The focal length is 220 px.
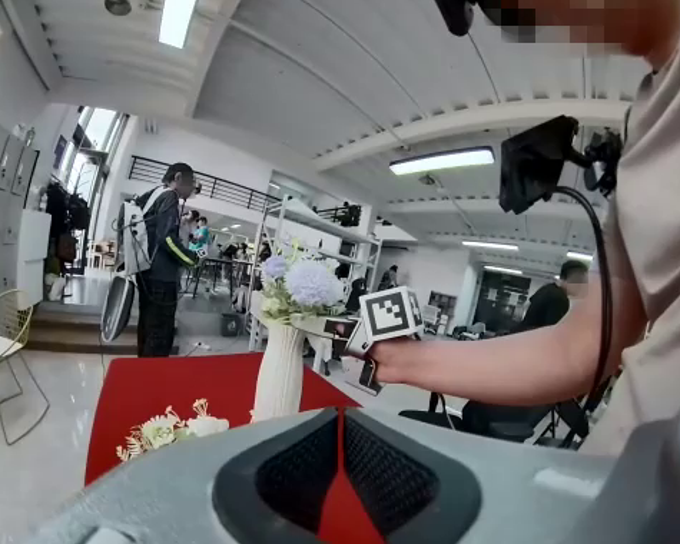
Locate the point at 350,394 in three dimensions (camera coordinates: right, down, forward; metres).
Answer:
(0.097, 1.214, 1.934)

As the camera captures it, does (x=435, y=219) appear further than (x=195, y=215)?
Yes

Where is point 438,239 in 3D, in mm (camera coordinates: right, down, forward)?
(2201, -763, 4633)

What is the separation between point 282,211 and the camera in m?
2.616

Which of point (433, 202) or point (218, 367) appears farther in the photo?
point (433, 202)

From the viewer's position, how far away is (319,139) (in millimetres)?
2798

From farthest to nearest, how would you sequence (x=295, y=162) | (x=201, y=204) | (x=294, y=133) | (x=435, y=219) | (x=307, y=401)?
(x=201, y=204) → (x=435, y=219) → (x=295, y=162) → (x=294, y=133) → (x=307, y=401)

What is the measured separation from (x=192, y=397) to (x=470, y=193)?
401.7cm

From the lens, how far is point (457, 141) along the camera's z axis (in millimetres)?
2127

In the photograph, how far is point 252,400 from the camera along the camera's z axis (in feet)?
1.505

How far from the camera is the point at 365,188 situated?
4.098 m

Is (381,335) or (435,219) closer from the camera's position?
(381,335)

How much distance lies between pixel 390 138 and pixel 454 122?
0.751 meters

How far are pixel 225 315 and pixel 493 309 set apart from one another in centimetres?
557.5

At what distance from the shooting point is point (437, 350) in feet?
0.912

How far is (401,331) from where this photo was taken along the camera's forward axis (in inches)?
10.60

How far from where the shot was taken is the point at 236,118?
7.902ft

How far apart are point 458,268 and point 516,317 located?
1.864 meters

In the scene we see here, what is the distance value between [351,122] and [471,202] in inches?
92.03

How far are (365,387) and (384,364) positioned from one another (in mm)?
45

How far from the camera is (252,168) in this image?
781.8 centimetres

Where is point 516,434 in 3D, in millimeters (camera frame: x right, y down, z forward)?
(610, 536, 486)

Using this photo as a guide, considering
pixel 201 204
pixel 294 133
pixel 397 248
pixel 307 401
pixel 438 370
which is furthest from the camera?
pixel 201 204
